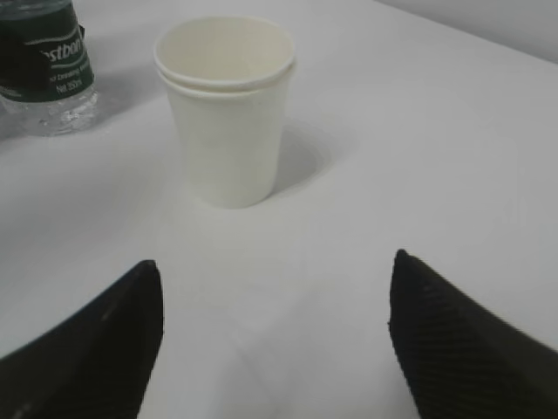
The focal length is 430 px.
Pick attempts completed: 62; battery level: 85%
### Does the bottle located at column 48, row 62 or the cup located at column 224, row 113 sit farther from the camera?
bottle

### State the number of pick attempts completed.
62 pick attempts

### Give your best guess for how wide the cup located at column 224, row 113 is. Measure in m. Round it.
0.06

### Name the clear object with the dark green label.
A plastic bottle.

### Could you tell me how long the cup located at column 224, row 113 is in the real world (m)? Round it.
0.11

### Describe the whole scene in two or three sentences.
A white tapered object that looks like an upside-down cup stands on a plain white surface. Part of a clear bottle with a dark green label shows in the upper left corner. Two dark gripper fingers reach in from the bottom left and bottom right.

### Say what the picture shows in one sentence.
The picture shows a white, cup-like object and part of a labelled bottle on a white surface, with two dark gripper fingers in the foreground.

